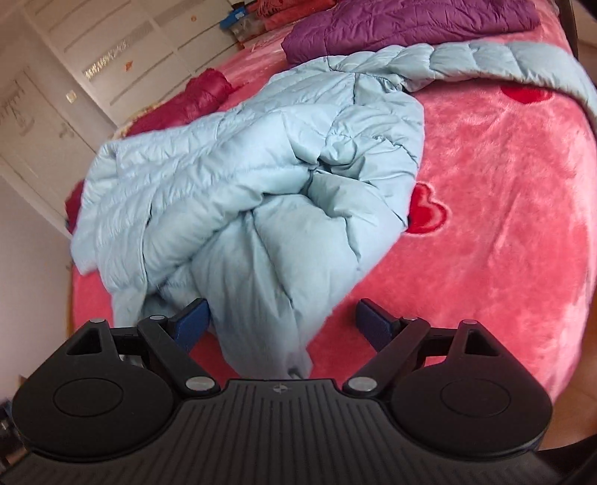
farther item, the surface at (481,187) vs the surface at (468,310):
The surface at (481,187)
far object the surface at (413,20) vs the surface at (452,200):
The surface at (413,20)
sensor-to-surface at (134,157) distance:
27.6 cm
the surface at (290,71) distance to camera:
34.6 cm
3D dist the surface at (452,200) to the surface at (134,157):
31.8 cm
depth to the surface at (389,290):
16.0 cm
